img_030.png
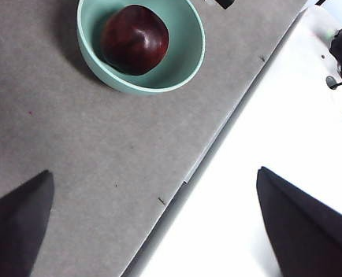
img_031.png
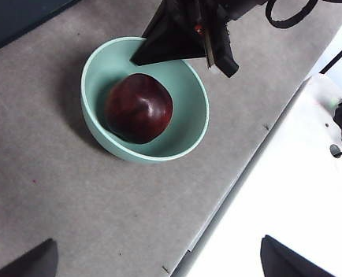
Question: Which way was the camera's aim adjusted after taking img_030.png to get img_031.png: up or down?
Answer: up

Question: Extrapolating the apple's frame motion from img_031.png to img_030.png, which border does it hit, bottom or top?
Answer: top

